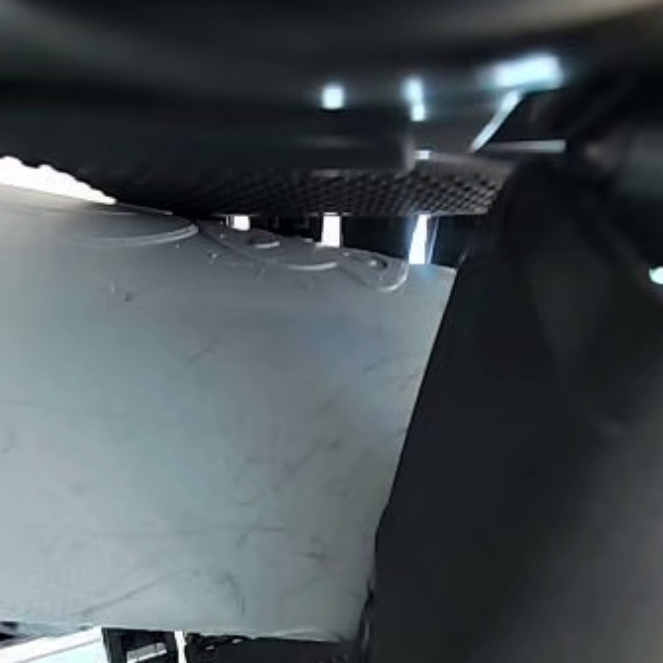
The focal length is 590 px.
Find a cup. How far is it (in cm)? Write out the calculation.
Position in the image: (126, 445)
Edges: (100, 626), (171, 219)
Apparent span = √((171 - 100)² + (626 - 219)²) = 413 px
Physical span ≈ 6.4 cm
Distance from the camera = focal length · physical span / apparent span = 590 · 6.4 / 413 = 9.1 cm
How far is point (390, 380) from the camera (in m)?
0.088
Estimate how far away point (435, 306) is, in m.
0.091
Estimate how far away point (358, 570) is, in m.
0.088
